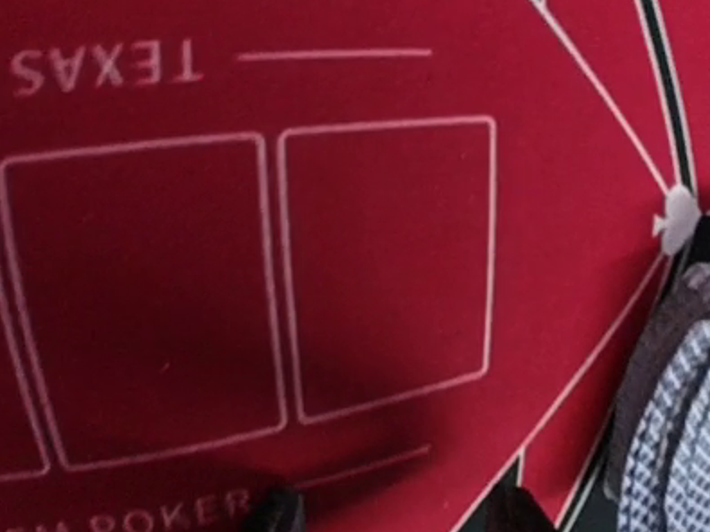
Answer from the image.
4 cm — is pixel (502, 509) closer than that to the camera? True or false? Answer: False
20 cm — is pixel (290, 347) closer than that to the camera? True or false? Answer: True
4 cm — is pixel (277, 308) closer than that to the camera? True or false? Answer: False
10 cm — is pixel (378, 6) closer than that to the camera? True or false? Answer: True
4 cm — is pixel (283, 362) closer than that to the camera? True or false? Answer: False
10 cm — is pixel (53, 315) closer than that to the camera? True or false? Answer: True
